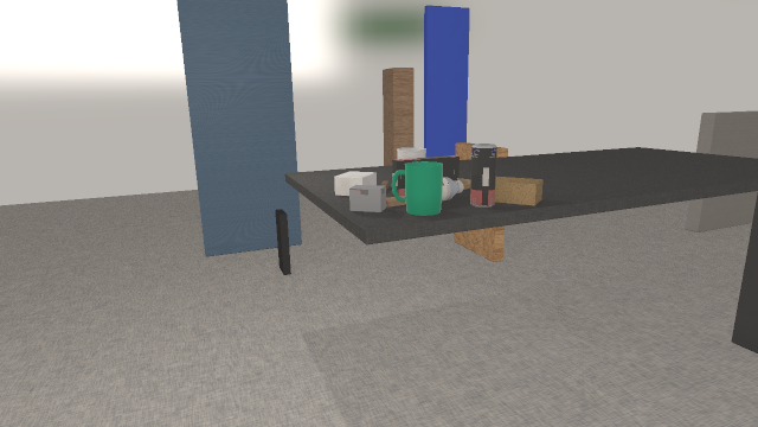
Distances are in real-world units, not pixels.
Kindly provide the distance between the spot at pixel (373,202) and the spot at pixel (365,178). ~182 millimetres
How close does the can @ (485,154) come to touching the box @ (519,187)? ~15 millimetres
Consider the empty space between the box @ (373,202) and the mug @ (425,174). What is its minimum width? ~18 millimetres
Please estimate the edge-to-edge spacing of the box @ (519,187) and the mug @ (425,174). ~126 millimetres
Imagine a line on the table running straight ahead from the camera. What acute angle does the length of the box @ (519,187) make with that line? ~60°
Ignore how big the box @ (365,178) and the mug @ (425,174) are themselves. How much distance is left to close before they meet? ~160 millimetres
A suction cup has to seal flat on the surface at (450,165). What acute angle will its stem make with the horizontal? ~0°
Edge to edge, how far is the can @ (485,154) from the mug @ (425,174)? ~78 millimetres
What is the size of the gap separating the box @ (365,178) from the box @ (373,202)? ~106 millimetres
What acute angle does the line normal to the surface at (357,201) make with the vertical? ~90°
